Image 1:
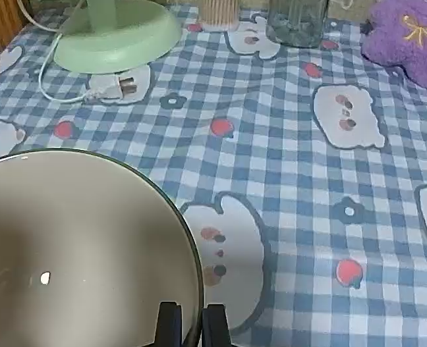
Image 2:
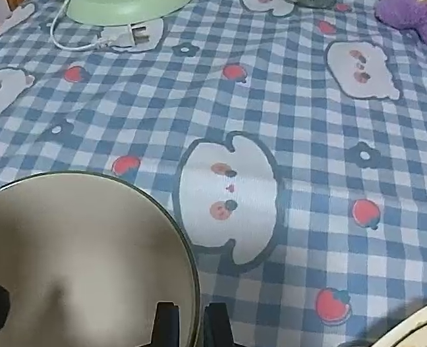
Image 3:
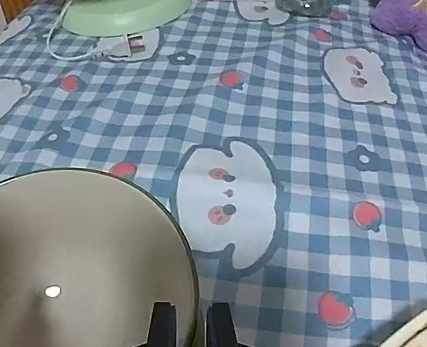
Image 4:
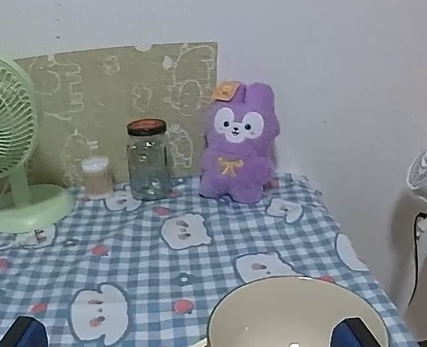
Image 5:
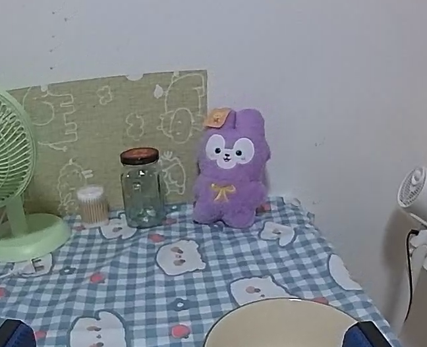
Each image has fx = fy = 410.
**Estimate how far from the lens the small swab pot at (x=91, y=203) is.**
around 74.6 centimeters

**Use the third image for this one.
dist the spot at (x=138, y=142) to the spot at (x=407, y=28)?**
around 36.7 centimeters

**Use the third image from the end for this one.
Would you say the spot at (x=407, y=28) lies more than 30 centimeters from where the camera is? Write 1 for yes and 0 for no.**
1

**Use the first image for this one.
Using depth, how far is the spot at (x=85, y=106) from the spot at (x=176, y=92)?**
around 10.0 centimeters

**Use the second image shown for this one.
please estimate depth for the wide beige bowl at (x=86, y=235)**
around 16.8 centimeters

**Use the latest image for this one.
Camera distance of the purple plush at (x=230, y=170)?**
around 73.3 centimeters

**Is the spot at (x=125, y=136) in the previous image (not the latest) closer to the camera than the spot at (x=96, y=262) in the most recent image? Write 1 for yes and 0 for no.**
0

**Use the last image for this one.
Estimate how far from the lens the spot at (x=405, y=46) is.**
around 81.0 centimeters

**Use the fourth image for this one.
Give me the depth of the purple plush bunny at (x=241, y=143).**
around 71.9 centimeters

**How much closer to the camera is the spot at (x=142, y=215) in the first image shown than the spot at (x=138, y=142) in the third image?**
17.7 centimeters

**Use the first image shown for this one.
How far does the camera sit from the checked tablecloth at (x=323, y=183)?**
around 35.8 centimeters

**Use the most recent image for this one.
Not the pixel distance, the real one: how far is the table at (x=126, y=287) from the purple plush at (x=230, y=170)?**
around 28.5 centimeters

